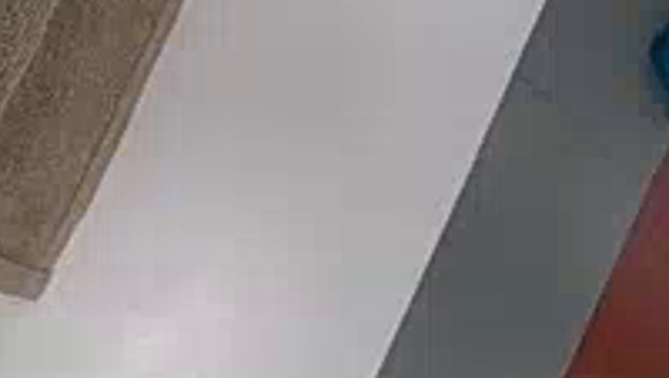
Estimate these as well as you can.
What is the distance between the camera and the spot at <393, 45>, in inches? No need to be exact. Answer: 16 in.
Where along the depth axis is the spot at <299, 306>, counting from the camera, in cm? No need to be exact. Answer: 39 cm.
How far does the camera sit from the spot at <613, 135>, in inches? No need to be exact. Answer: 77 in.
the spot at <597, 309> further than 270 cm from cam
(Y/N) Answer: N.
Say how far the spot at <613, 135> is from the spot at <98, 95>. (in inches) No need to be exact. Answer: 72 in.
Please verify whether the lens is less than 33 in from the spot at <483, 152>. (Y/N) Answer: N.
